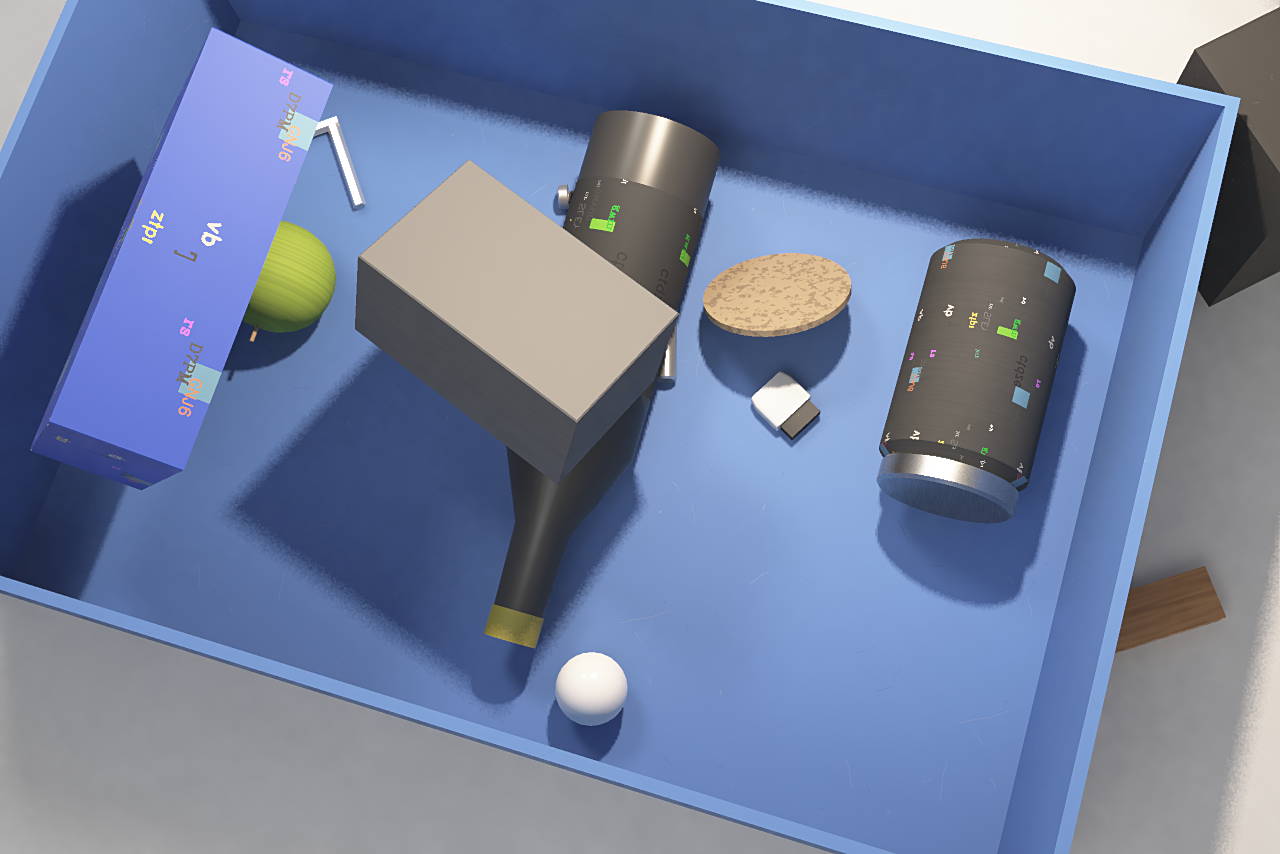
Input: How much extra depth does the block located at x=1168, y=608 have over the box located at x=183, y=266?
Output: Approximately 11.7 centimetres.
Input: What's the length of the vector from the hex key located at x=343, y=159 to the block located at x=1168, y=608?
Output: Estimated: 55.8 centimetres.
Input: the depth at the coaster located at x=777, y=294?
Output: Approximately 87.6 centimetres.
